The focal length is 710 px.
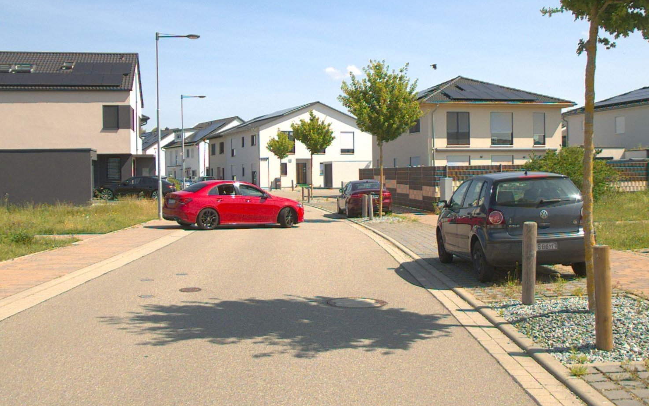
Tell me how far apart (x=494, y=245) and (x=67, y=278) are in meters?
6.07

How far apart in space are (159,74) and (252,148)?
47.4m

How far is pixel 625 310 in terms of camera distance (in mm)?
7197

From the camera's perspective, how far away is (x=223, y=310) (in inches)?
317

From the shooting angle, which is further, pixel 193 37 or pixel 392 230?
pixel 193 37

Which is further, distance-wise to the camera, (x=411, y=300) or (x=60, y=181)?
(x=60, y=181)

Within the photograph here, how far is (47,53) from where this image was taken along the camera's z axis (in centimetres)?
4626

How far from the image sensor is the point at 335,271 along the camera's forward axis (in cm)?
1146

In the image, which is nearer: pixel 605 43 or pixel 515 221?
pixel 605 43

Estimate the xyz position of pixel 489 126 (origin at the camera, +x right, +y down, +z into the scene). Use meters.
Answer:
(10.92, -4.83, 47.29)

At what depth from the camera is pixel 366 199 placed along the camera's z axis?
2720 cm

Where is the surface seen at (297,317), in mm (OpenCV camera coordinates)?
(-292, 1169, 7672)

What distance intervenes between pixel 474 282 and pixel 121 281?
16.4ft

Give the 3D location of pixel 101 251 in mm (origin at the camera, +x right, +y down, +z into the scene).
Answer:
(-4422, 916, 14103)

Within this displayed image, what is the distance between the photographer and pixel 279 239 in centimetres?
1776

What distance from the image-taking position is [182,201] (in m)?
20.3

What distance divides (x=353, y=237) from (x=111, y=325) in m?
12.0

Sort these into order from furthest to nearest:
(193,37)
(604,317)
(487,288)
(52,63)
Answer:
1. (52,63)
2. (193,37)
3. (487,288)
4. (604,317)

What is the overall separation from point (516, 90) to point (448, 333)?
4552cm

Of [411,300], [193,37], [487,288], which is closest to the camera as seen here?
[411,300]

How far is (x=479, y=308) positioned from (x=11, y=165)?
36567 mm

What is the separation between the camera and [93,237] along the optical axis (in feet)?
57.2

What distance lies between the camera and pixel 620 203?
25550 millimetres
